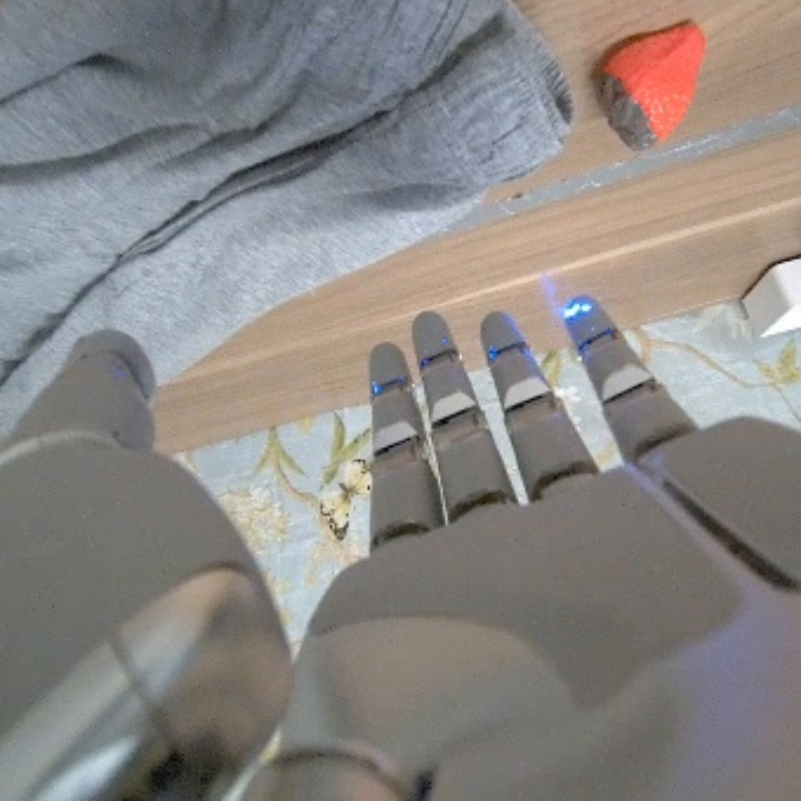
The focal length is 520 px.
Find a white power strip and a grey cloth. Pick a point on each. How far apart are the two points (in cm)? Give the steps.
White power strip: at (797, 298), depth ≈ 48.2 cm
Grey cloth: at (236, 116), depth ≈ 20.5 cm
Gap across the image ≈ 41.3 cm
Depth gap = 48.2 - 20.5 = 27.7 cm
Straight-line distance = √(gap across the image² + depth gap²) = √(41.3² + 27.7²) = 49.7 cm
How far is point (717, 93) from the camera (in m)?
0.282
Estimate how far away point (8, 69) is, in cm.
17.8
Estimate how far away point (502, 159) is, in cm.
21.8
